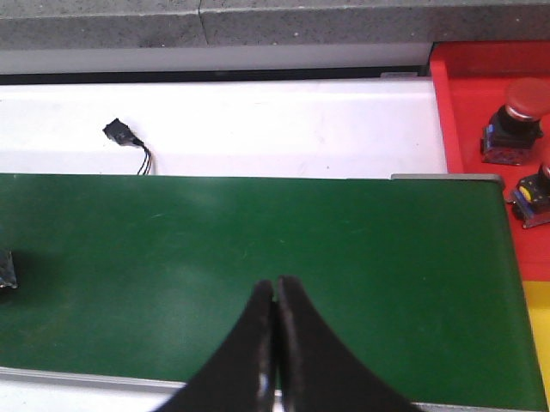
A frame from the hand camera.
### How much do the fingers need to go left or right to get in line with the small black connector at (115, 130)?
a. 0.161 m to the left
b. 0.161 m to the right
a

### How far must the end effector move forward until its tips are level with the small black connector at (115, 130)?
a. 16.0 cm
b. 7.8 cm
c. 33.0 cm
c

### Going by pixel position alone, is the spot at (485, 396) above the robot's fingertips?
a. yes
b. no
b

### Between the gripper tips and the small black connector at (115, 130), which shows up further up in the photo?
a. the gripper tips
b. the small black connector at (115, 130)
b

